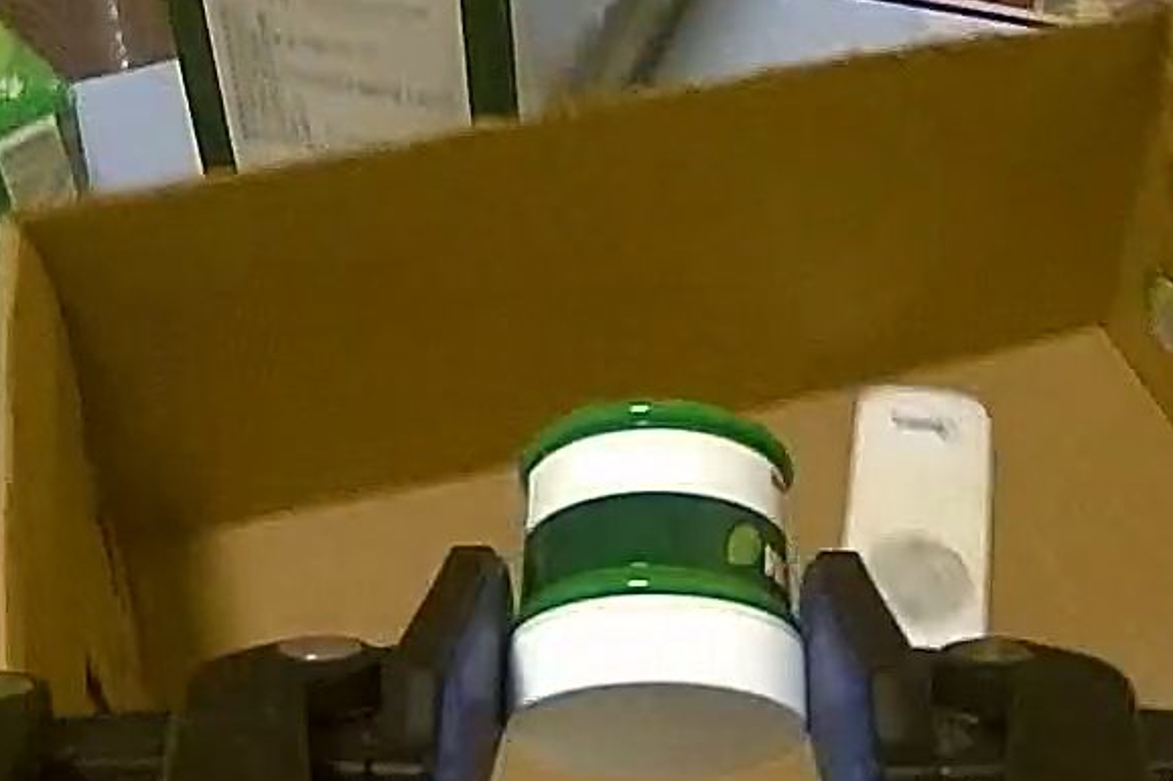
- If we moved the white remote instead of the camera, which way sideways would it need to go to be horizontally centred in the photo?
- left
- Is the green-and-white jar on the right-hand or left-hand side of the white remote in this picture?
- left
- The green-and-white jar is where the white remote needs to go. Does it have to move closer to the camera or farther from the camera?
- closer
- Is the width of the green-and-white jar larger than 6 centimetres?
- nope
